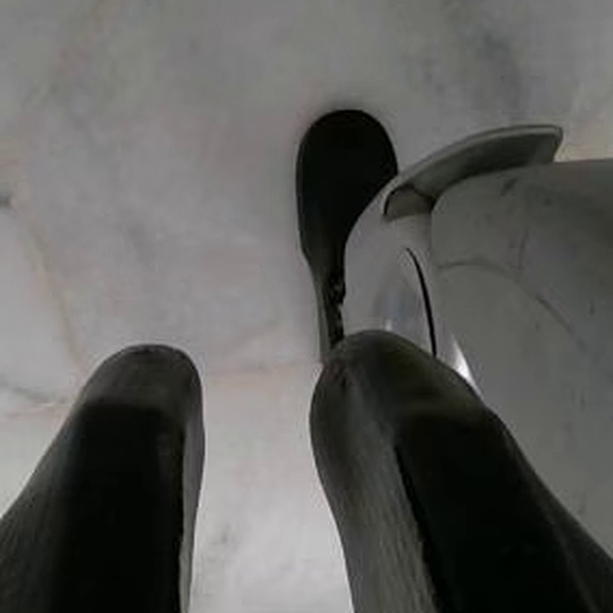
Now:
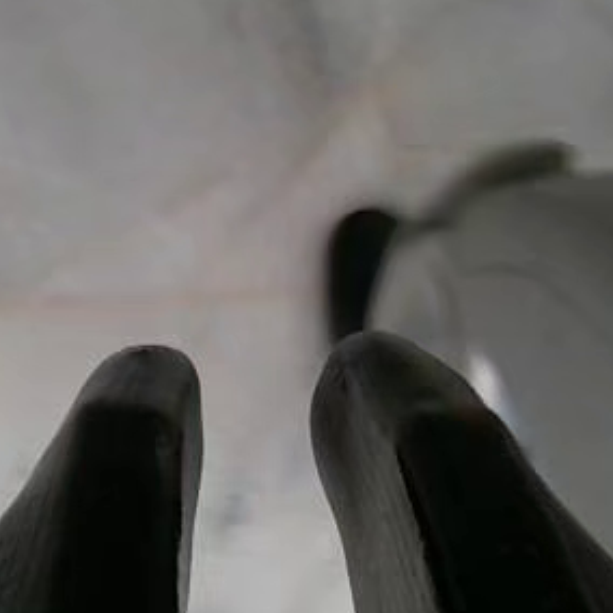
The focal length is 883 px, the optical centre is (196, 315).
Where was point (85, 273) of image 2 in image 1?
[281, 336]
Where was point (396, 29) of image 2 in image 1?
[594, 74]
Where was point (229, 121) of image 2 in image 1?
hidden
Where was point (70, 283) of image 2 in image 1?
[266, 348]
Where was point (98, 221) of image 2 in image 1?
[293, 283]
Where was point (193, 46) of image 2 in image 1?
[387, 101]
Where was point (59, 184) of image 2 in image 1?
[252, 248]
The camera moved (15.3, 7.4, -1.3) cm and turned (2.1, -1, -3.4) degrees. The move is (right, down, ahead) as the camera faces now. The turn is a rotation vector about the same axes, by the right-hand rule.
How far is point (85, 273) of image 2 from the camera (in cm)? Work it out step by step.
In image 1: (281, 336)
Lens distortion: small
With the camera's turn undone = (281, 336) rotated by (-2.1, 1, 3.4) degrees = (294, 374)
Shift in x = 294 - 85 = 209 px
Pixels from centre = 294 - 196 = 98 px
Depth = (focal length * move right - pixels from centre * move ahead) / shift = (883 * 15.3 - 98 * (-1.3)) / 209 = (13509.9 - (-127.4)) / 209 = 13637.3 / 209 = 65.3 cm
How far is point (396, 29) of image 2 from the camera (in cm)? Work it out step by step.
In image 1: (594, 74)
Lens distortion: small
With the camera's turn undone = (594, 74) rotated by (-2.1, 1, 3.4) degrees = (622, 131)
Shift in x = 622 - 396 = 226 px
Pixels from centre = 622 - 196 = 426 px
Depth = (focal length * move right - pixels from centre * move ahead) / shift = (883 * 15.3 - 426 * (-1.3)) / 226 = (13509.9 - (-553.8)) / 226 = 14063.7 / 226 = 62.2 cm
